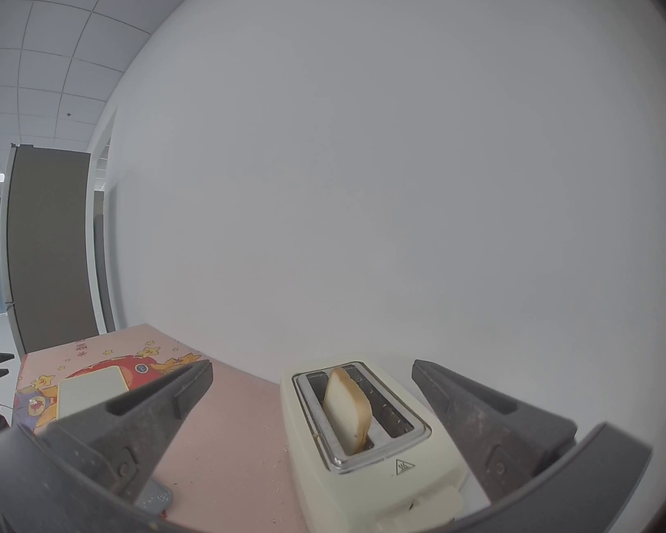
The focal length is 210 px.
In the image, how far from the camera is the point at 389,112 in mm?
304

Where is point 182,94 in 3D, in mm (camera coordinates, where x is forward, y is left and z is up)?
(531, 556, 650)

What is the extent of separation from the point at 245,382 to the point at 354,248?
411 millimetres

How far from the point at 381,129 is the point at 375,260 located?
0.222m

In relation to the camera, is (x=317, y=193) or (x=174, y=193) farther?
(x=174, y=193)

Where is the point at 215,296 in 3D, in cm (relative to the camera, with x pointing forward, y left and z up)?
(50.8, 30.9, -8.2)

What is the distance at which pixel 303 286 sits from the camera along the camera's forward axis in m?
0.399

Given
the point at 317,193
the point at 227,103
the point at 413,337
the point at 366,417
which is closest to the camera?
the point at 366,417

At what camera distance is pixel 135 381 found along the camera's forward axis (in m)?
0.369

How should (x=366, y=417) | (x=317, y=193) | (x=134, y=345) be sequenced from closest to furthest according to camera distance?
1. (x=366, y=417)
2. (x=317, y=193)
3. (x=134, y=345)

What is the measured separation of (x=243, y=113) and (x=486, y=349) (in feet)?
2.265

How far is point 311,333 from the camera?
402mm

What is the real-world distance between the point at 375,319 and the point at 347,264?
103 mm

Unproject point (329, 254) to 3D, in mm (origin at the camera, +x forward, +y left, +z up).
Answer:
(372, 5, 22)

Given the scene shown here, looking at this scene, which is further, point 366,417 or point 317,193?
point 317,193

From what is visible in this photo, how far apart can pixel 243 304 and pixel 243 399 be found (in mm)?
217

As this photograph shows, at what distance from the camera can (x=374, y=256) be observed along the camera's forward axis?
1.123 ft

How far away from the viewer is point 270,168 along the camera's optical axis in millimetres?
406

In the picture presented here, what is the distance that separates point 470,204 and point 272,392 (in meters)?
0.524

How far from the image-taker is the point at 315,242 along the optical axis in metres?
0.381

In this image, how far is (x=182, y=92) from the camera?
0.531 m

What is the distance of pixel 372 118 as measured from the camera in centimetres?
31.7

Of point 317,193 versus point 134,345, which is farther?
point 134,345
